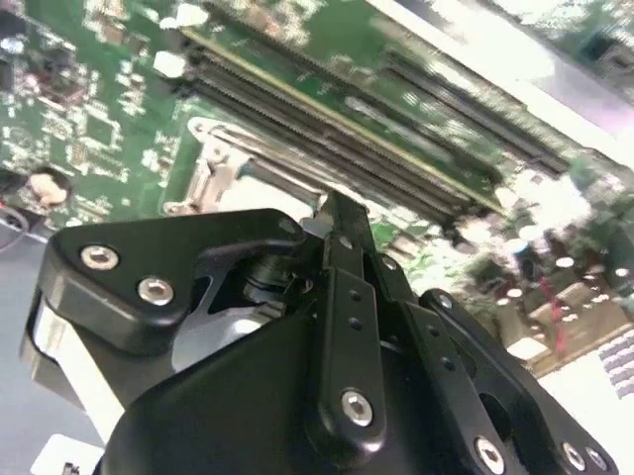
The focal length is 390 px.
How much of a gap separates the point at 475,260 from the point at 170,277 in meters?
0.178

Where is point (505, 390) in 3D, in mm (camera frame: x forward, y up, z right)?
(95, -38, 46)

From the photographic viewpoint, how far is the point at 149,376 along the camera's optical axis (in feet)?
0.221

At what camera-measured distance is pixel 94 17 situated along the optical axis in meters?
0.163

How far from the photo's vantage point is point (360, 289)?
0.094m

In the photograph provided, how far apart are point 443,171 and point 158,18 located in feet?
0.430

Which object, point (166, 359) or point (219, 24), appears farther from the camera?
point (219, 24)

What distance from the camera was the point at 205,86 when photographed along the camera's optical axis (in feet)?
0.560

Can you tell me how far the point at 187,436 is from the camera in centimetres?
5.4

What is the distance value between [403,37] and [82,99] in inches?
5.96

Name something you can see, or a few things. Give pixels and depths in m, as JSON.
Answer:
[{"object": "green motherboard", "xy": [89, 119], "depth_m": 0.193}, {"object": "metal socket bracket", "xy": [213, 173], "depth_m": 0.195}]

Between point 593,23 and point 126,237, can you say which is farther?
point 593,23

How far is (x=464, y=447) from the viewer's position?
0.064 meters

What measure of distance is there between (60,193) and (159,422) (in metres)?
0.211

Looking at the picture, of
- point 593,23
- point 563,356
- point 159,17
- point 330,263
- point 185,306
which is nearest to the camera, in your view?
point 185,306

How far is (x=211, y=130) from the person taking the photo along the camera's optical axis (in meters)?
0.185

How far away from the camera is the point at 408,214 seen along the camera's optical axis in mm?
200

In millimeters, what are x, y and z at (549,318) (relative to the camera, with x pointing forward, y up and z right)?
(208, -44, 125)
